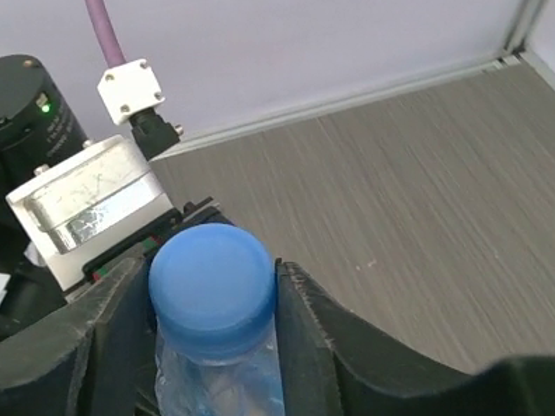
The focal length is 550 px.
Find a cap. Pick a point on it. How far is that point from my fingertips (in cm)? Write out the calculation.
Where the fingertips would meet: at (207, 273), depth ≈ 14.9 cm
Cap: at (212, 283), depth ≈ 13.7 cm
Forward = object depth − fingertip depth = 13.7 − 14.9 = -1.2 cm
Right of the fingertips ≈ 0.1 cm
Down from the fingertips ≈ 0.1 cm
Straight-line distance = √(forward² + right² + down²) = √((-1.2)² + 0.1² + 0.1²) = 1.2 cm
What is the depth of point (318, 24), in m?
0.747
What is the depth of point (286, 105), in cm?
84.7
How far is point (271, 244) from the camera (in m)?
0.667
